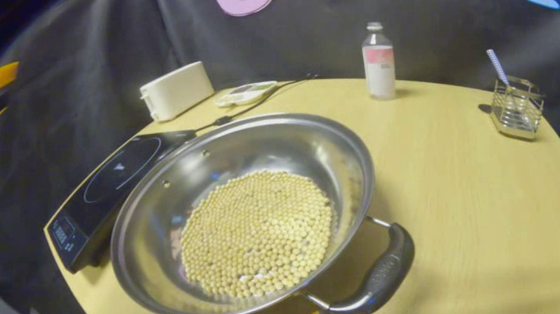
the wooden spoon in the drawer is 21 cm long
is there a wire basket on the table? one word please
yes

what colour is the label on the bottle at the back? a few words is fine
pink and white

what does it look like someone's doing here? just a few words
cooking beans in a pan

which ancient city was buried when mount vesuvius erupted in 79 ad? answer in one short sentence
the roman city of pompeii was buried by the eruption.

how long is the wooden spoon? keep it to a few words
21 cm

Looking at this photo, what's the depth of pixel (443, 228)? Report lengths in cm. Roughly is fine. Tell me briefly.
20 centimeters from the camera.

Depth to the steel pot @ (161, 238), please. Report lengths in cm. Roughly is fine. Answer in a sentence.
I'd estimate 26 centimeters.

